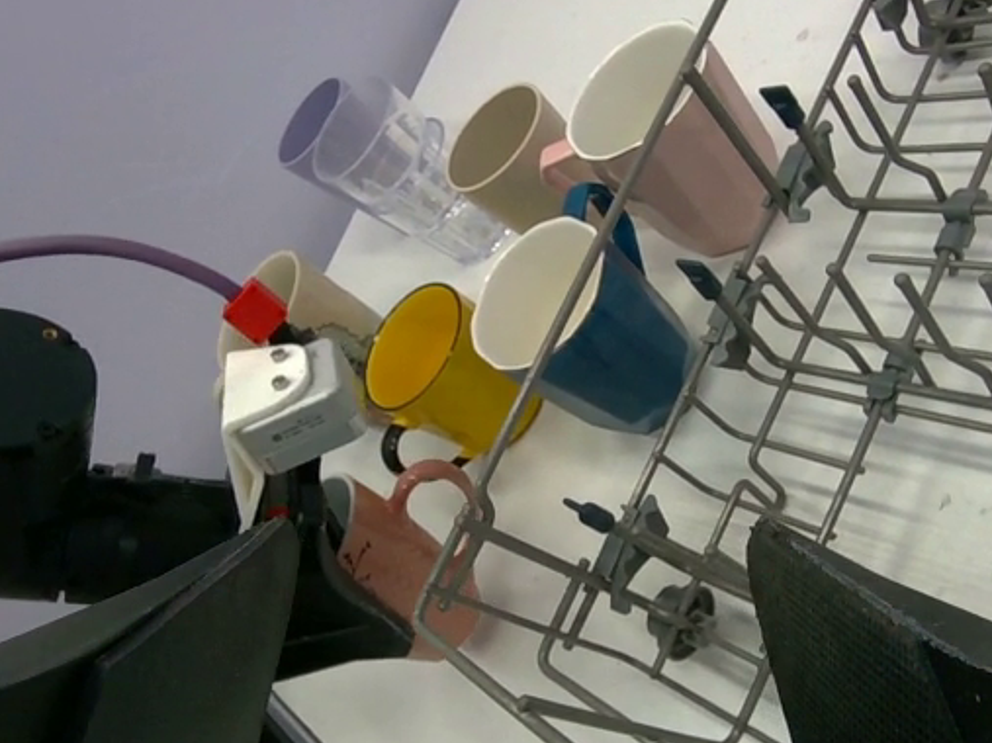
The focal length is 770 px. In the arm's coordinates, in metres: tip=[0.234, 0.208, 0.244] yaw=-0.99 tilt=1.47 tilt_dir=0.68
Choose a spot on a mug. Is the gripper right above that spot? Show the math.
Mug: at (445, 388)
Spot straight below the gripper: (907, 712)
Error right in the picture ≈ -0.186 m
Error up in the picture ≈ 0.193 m
Picture right, in the arm's axes = (cos(yaw), sin(yaw)) = (cos(-0.99), sin(-0.99)) = (0.549, -0.836)
Picture up, in the arm's axes = (-sin(yaw), cos(yaw)) = (0.836, 0.549)
Move = error right × picture right + error up × picture up = -0.186 × (0.549, -0.836) + 0.193 × (0.836, 0.549) = (0.059, 0.261) m
Goal = tip + move = (0.234, 0.208) + (0.059, 0.261) = (0.293, 0.469) m
Length of the move = √(0.059² + 0.261²) = 0.268 m
Lined up (within 0.02 m)? 0.268 ≥ 0.02, so no
